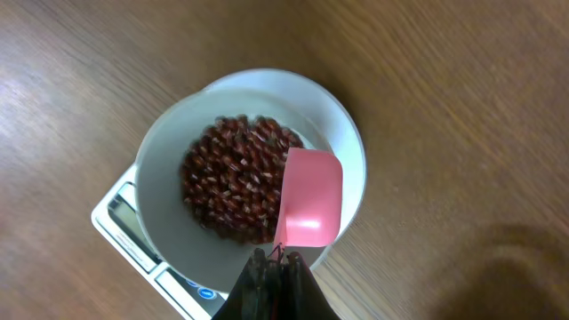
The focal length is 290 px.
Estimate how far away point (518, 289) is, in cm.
23.9
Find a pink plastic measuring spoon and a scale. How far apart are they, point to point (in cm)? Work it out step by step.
Pink plastic measuring spoon: pixel (311, 195), depth: about 11.0 cm
Scale: pixel (196, 301), depth: about 24.8 cm
Offset across the image: about 13.9 cm
Depth offset = 24.8 - 11.0 = 13.8 cm
Distance = sqrt(offset across the image^2 + depth offset^2) = sqrt(13.9^2 + 13.8^2) = 19.6 cm
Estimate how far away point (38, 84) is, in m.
0.254
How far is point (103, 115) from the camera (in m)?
0.253
